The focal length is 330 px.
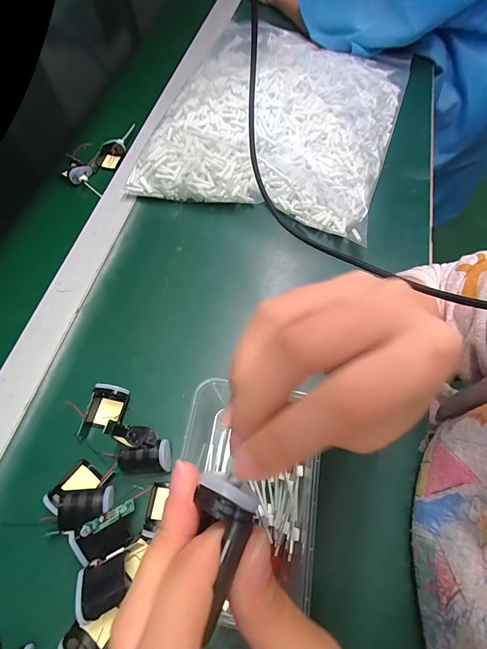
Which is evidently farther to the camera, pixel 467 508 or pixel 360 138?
pixel 360 138

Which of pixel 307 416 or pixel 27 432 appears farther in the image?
pixel 27 432

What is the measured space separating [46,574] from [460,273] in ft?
1.395

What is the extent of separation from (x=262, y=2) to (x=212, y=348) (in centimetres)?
76.5

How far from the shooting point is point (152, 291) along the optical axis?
39.5 cm

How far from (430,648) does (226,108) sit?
0.618 m

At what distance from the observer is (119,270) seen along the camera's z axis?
0.404 m

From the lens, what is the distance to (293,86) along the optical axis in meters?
0.484

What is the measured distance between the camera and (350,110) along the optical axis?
0.468 metres

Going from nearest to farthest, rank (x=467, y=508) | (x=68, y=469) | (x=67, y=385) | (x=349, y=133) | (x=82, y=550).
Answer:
1. (x=467, y=508)
2. (x=82, y=550)
3. (x=68, y=469)
4. (x=67, y=385)
5. (x=349, y=133)

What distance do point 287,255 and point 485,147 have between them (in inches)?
25.29

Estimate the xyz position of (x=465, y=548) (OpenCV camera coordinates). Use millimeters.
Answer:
(152, 154, 225)

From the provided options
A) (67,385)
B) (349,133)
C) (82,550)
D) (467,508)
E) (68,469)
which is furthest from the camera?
(349,133)

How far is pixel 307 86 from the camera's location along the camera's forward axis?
482 mm

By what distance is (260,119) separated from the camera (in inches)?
18.35

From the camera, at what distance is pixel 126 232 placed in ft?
1.399

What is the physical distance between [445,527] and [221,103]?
563 millimetres

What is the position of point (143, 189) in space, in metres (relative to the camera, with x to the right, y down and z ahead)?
(-0.135, -0.181, 0.439)

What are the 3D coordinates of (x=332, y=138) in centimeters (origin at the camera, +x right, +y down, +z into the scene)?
(12.1, -25.3, 44.5)

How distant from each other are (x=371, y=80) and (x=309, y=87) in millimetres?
121

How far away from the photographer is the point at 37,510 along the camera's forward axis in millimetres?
293

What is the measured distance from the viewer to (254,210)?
1.460 ft

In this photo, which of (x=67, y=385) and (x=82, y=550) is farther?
(x=67, y=385)
